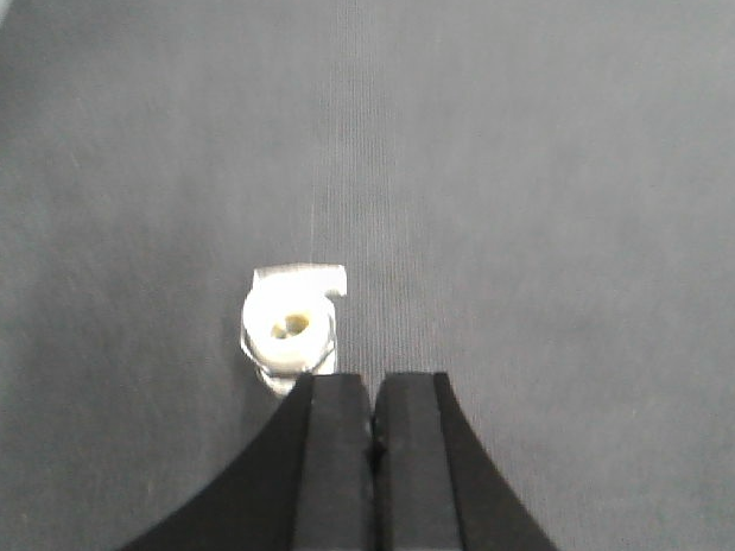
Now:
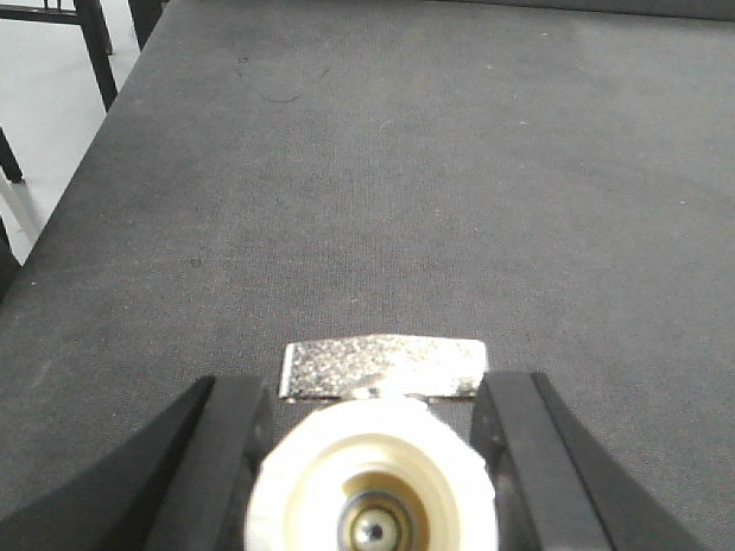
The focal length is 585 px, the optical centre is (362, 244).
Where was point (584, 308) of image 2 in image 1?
[602, 161]
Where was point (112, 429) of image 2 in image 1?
[67, 301]
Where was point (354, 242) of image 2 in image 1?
[338, 82]
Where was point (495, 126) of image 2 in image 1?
out of view
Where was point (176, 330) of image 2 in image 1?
[132, 189]
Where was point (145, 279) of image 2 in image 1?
[93, 127]
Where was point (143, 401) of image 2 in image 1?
[99, 271]
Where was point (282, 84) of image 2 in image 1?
out of view
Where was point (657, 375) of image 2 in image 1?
[675, 240]
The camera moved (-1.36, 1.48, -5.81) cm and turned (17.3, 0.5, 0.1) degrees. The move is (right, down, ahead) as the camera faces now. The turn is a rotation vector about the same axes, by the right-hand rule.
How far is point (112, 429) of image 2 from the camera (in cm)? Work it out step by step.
In image 1: (67, 301)
Lens distortion: small
With the camera's turn undone = (67, 301) rotated by (-17.3, -0.5, -0.1) degrees = (37, 492)
Disparity in x = 37 - 112 = -75 px
Pixels from centre = 37 - 362 = -325 px
Depth = (focal length * move right - pixels from centre * move ahead) / disparity = (585 * (-1.36) - (-325) * (-5.81)) / (-75) = (-795.6 - 1888.25) / (-75) = -2683.85 / (-75) = 35.8 cm
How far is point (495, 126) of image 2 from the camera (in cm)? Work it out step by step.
In image 1: out of view, so can't triangulate
Depth by eye ~ 61.3 cm
